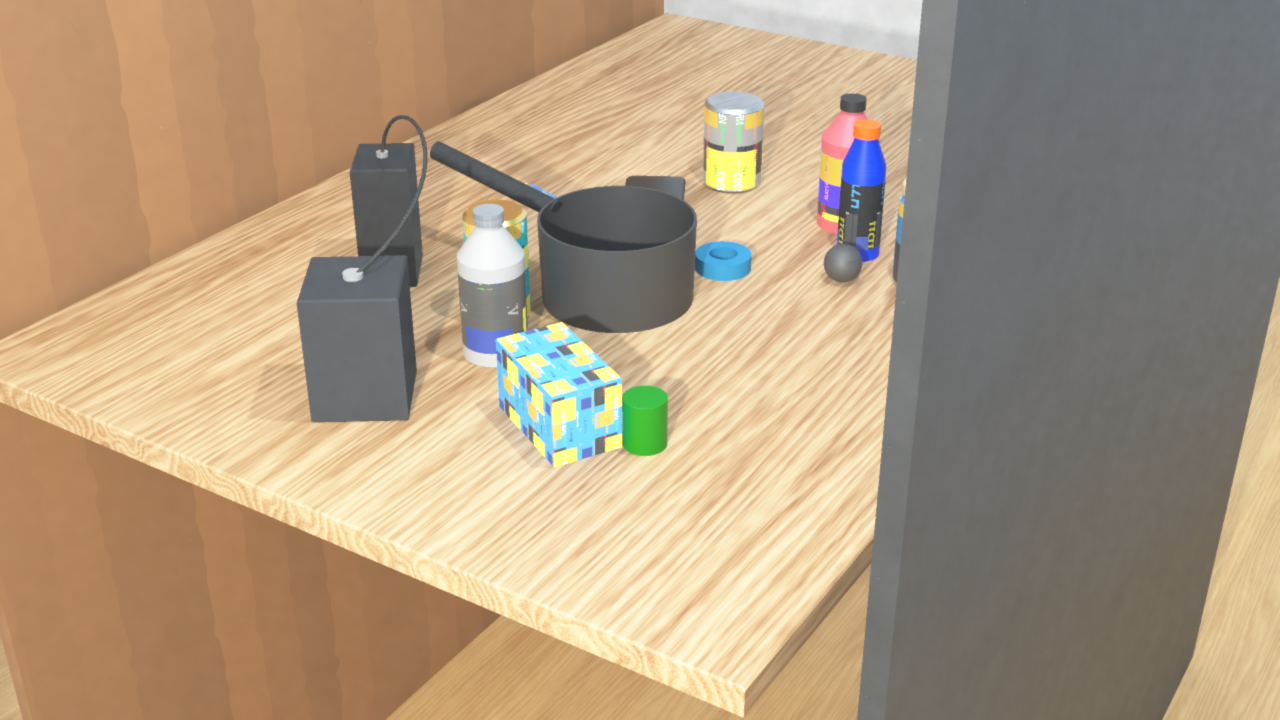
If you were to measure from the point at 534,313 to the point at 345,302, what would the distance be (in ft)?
0.975

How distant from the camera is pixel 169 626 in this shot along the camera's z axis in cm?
196.6

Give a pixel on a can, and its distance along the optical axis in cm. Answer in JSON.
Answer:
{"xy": [733, 142], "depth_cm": 189.7}

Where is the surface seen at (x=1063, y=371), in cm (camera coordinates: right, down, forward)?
(34.1, 0.9, 124.6)

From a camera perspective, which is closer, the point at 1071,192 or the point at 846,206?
the point at 1071,192

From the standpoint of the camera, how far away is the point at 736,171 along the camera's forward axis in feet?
6.285

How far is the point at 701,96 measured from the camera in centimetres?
223.6

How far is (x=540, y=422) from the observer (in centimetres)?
140.4

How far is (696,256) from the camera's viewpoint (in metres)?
1.737

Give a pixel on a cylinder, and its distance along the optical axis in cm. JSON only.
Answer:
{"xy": [645, 420], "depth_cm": 139.9}

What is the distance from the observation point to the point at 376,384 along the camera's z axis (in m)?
1.450

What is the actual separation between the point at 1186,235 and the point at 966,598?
0.558 meters

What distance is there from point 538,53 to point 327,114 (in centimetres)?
45.9

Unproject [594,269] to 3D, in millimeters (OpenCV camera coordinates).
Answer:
(-47, -93, 1586)

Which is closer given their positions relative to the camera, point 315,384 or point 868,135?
point 315,384

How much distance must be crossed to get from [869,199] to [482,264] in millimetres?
474

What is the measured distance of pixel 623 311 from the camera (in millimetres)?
1608

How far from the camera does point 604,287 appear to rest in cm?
159.4

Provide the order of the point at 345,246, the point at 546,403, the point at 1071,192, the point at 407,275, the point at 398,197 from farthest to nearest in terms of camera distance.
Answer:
1. the point at 345,246
2. the point at 398,197
3. the point at 407,275
4. the point at 546,403
5. the point at 1071,192
